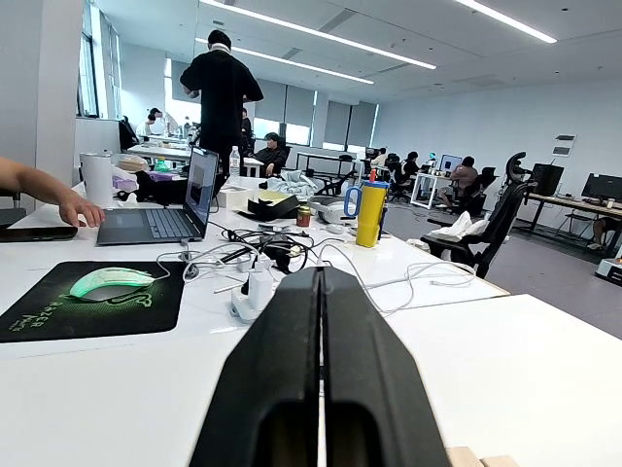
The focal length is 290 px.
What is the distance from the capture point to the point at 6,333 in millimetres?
401

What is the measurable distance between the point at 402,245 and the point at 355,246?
0.19 metres

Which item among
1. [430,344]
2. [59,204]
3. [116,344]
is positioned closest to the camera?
[116,344]

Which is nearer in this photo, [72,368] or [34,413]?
[34,413]

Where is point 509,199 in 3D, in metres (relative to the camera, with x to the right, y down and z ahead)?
(0.976, -0.282, 1.501)

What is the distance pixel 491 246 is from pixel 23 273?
6.102 ft

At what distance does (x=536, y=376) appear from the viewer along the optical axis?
0.45 m

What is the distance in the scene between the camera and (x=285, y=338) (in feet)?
0.22

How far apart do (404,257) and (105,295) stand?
0.76 m

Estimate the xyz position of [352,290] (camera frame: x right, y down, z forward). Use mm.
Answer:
(10, 10, 81)

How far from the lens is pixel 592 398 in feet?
1.37

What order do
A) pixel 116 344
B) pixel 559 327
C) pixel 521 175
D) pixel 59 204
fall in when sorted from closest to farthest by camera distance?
pixel 116 344, pixel 559 327, pixel 59 204, pixel 521 175

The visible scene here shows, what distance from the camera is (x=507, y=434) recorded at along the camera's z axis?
1.137 feet

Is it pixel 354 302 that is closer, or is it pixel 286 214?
pixel 354 302

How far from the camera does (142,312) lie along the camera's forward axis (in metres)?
0.49

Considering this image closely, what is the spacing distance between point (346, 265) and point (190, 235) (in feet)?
1.47

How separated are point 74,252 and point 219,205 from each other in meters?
0.62

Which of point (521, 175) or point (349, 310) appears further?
point (521, 175)

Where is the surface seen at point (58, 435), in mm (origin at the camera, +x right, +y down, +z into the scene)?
(-250, 174, 281)

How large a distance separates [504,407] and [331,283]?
1.410 feet

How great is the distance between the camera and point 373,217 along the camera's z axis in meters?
0.93

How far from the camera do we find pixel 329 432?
5.1cm

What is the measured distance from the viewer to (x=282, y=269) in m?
0.71
